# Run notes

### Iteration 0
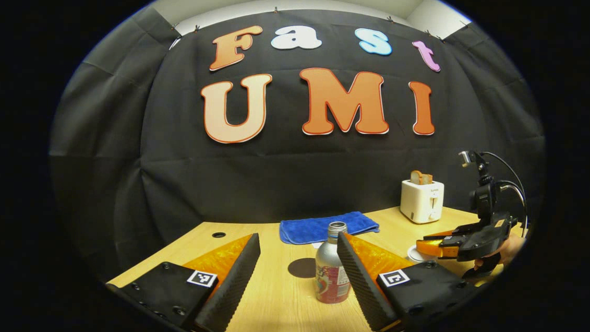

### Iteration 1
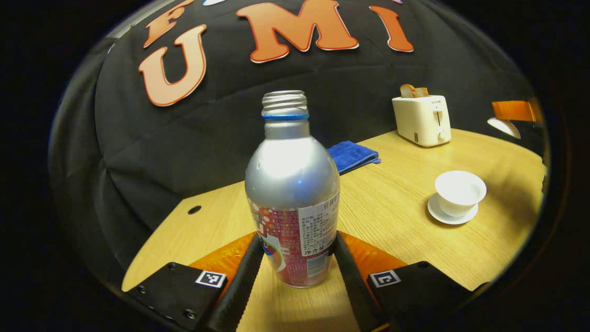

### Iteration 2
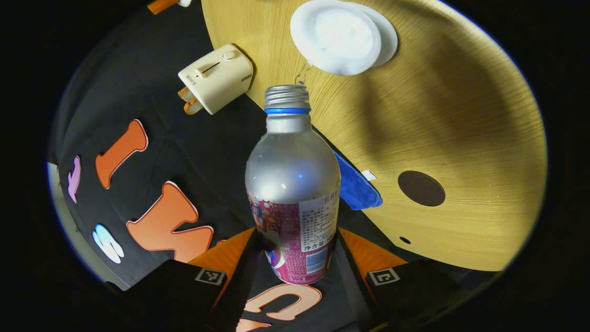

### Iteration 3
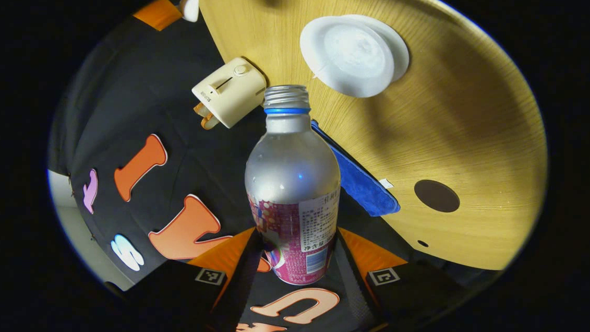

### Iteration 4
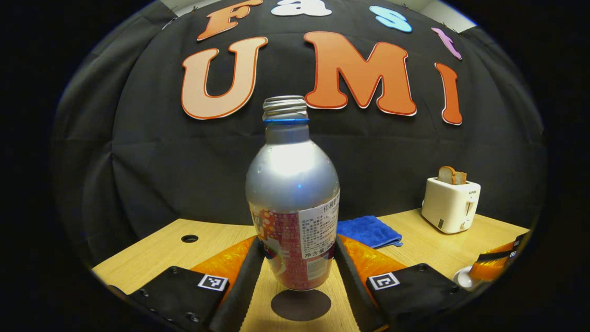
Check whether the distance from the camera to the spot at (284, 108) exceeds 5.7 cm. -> Yes.
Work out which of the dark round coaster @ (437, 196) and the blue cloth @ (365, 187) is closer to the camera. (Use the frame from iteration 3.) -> The dark round coaster.
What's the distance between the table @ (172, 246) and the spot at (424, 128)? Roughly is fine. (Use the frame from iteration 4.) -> Approx. 86 cm.
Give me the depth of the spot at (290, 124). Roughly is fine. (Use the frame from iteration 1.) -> Approx. 8 cm.
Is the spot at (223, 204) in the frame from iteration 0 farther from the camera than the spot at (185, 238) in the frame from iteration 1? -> Yes.
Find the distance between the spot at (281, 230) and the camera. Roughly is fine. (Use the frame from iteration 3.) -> Approx. 9 cm.
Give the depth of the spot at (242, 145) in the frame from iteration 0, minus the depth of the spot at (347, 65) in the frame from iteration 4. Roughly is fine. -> 21 cm.
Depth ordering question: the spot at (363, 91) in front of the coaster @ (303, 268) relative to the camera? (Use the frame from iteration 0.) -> No.
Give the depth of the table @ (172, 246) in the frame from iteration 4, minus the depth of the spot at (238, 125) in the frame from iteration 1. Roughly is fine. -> -17 cm.
